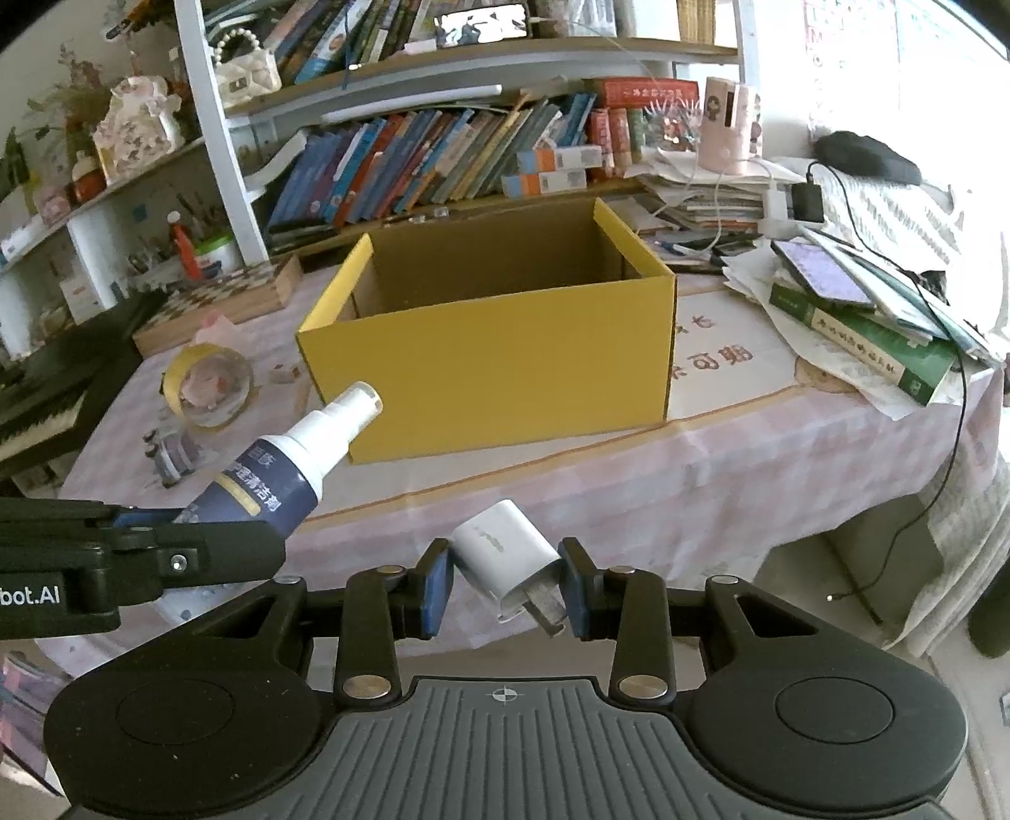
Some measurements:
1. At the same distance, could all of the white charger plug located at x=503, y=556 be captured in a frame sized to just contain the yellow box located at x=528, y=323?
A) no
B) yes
B
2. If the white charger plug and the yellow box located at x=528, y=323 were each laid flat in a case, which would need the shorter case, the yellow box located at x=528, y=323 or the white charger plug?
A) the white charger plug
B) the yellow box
A
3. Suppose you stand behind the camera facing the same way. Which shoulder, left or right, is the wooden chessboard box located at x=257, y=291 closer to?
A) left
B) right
A
